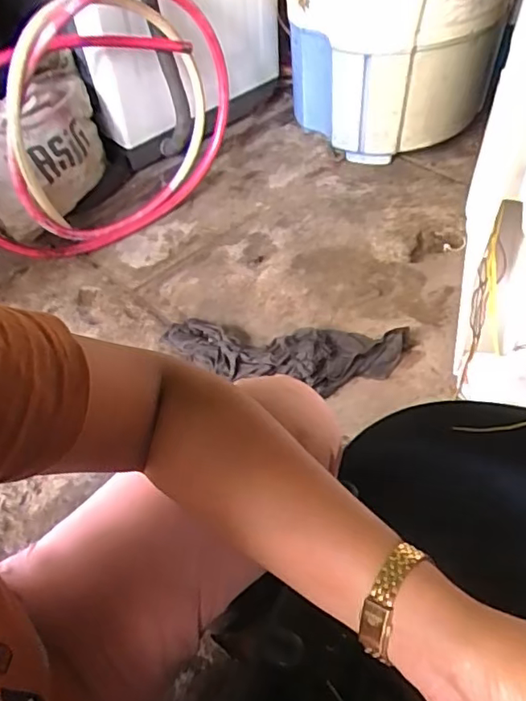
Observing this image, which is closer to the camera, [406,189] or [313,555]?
[313,555]

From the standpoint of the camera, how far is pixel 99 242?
1.305 m

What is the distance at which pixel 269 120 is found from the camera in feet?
5.174

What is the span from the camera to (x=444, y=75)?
1303 mm

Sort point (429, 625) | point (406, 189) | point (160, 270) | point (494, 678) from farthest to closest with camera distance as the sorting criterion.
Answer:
point (406, 189) > point (160, 270) > point (429, 625) > point (494, 678)

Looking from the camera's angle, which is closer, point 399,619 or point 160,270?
point 399,619

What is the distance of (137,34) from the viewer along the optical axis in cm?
115.2

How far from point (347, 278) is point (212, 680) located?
82.6 cm

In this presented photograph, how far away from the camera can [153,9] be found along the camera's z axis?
1.115 metres

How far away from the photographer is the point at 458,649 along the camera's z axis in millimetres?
235

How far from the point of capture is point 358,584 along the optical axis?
0.889 feet

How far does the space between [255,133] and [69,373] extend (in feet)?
4.752

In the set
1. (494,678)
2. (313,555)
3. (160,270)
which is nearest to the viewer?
(494,678)

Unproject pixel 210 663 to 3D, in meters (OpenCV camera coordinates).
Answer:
(-0.071, 0.426, 0.721)

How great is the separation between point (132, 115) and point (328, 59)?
46.2 centimetres

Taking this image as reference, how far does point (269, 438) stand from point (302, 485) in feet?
0.118

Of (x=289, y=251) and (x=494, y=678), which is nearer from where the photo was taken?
(x=494, y=678)

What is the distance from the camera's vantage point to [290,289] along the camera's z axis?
1195 mm

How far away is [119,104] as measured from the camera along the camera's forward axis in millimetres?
1300

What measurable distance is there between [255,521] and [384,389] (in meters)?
0.753

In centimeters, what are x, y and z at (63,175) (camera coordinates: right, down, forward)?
(-42.6, -37.1, 121.3)

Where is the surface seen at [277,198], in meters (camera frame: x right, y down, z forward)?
(0.036, -0.366, 1.384)

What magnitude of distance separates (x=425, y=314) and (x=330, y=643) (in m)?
0.698
